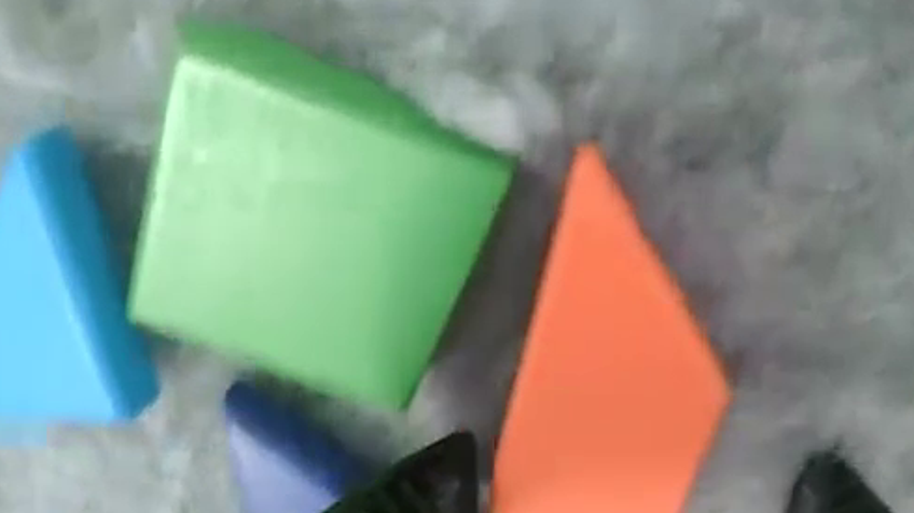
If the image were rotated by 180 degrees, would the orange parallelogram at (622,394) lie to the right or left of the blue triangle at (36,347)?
Left
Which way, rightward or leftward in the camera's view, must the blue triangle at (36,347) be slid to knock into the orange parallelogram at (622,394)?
Rightward
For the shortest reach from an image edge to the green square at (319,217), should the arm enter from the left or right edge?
Left
